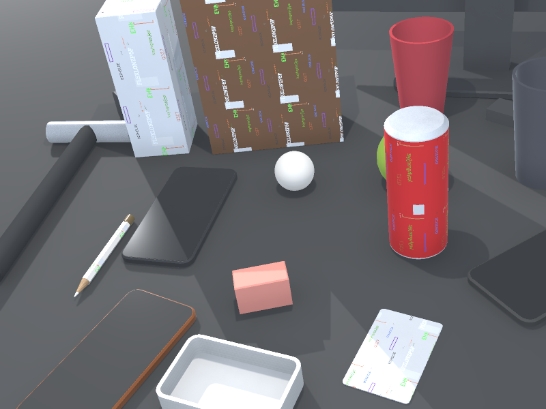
Tell me if the surface at (223,97) is beyond 19 inches from the camera. Write 1 for yes and 0 for no. Answer: 1
Estimate how far from the lens the ball at (294,170) is. Answer: around 29.4 inches
Please tell me the depth of the phone at (180,217) as seen from the camera. Answer: around 29.5 inches
